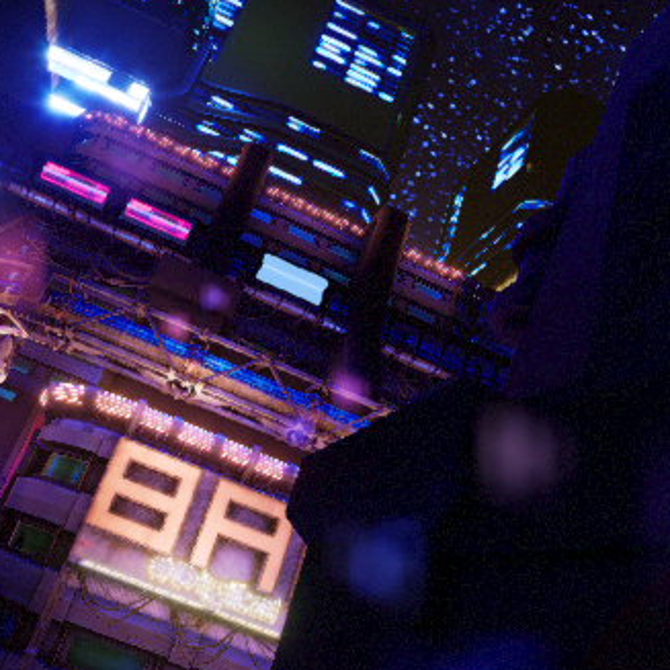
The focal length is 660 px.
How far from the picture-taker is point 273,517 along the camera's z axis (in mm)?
24878

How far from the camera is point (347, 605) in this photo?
5774mm

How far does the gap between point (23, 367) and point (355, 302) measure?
3046 centimetres

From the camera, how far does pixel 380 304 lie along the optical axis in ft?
202

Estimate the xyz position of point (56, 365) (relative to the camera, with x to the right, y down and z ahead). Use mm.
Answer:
(-24778, 2736, 55180)

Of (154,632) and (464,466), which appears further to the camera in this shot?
(154,632)

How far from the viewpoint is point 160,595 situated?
23.1 meters

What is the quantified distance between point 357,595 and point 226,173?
65.9 m

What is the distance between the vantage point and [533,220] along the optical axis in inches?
434

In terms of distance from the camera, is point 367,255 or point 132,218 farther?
point 367,255

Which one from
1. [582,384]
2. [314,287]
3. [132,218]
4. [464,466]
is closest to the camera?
[582,384]

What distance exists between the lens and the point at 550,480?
394 cm

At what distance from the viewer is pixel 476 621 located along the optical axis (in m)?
4.25

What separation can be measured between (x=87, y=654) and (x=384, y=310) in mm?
43561

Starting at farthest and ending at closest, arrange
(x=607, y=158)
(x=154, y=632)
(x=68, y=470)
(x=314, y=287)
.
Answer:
(x=314, y=287) > (x=68, y=470) > (x=154, y=632) > (x=607, y=158)

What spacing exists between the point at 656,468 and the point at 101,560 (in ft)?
75.9

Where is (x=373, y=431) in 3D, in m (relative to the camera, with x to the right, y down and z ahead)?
(0.33, 0.90, 6.17)

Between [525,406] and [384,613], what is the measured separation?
196 cm

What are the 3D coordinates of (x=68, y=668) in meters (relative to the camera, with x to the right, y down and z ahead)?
(-9.77, 12.22, 22.52)

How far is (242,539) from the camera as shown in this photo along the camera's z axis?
950 inches

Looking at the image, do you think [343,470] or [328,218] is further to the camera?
[328,218]

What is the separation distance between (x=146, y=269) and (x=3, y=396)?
1774cm

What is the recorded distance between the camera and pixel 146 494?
23.4 m
